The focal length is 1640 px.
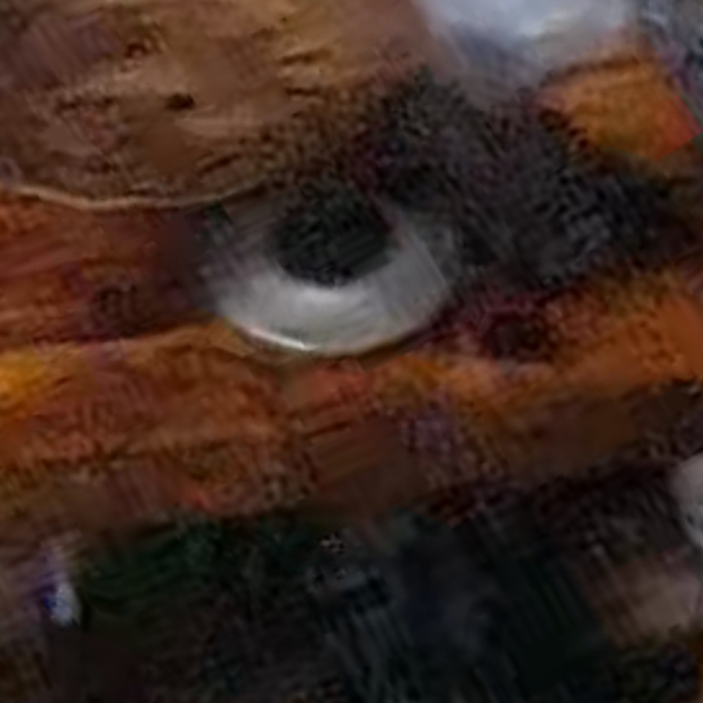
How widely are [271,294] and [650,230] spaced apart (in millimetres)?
183

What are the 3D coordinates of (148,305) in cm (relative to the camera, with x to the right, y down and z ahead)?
(-9.7, -2.2, 78.3)

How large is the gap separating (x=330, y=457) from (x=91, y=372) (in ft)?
0.391

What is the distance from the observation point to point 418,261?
77.9cm

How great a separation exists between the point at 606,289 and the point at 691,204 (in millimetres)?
57

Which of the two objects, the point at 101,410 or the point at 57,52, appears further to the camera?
the point at 57,52

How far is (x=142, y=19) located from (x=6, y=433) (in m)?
0.259

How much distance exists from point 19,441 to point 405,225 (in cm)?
21.2

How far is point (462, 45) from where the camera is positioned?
2.878 ft

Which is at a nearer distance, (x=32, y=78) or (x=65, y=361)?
(x=65, y=361)

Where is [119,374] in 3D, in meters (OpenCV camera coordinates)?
(-0.108, 0.011, 0.767)

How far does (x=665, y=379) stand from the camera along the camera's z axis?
756 millimetres

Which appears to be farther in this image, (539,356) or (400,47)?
(400,47)

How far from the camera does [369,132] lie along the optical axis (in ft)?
2.775

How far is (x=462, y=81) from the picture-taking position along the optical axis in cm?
87.1

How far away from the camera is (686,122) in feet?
2.524

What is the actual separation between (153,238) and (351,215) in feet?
0.325

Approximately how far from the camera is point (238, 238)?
0.798m

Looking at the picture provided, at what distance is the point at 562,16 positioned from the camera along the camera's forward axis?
864mm

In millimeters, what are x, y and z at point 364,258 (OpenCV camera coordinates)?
(6, -45, 796)

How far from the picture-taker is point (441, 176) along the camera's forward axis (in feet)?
2.713
